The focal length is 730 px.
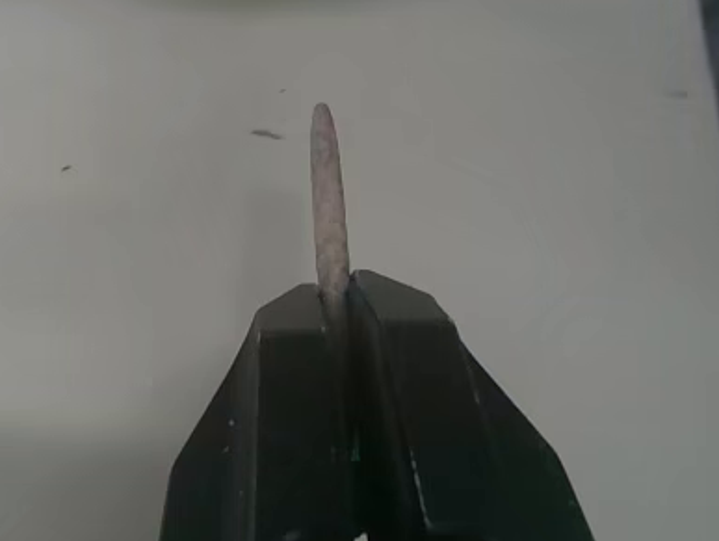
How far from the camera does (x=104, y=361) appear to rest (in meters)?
0.123

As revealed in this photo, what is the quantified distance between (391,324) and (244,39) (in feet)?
0.326

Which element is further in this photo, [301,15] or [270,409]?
[301,15]

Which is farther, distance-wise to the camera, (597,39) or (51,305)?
(597,39)

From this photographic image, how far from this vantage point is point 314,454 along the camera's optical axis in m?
0.063

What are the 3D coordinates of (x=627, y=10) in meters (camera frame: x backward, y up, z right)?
(-0.184, 0.064, 0.065)

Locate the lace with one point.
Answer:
(327,211)

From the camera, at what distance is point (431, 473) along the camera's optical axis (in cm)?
6.4

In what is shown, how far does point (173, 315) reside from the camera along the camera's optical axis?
12.9 cm

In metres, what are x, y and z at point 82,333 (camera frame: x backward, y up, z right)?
(-0.124, -0.011, -0.048)

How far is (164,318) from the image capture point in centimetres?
12.8

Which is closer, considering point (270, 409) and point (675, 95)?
point (270, 409)

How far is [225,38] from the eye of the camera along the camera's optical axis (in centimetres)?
15.5

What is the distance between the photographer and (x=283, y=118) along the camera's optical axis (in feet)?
0.491

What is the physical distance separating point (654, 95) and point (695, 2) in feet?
0.115

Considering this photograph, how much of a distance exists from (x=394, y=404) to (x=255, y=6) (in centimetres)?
11.8

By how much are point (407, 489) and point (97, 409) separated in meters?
0.074

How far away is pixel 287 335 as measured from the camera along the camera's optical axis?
7.7 centimetres
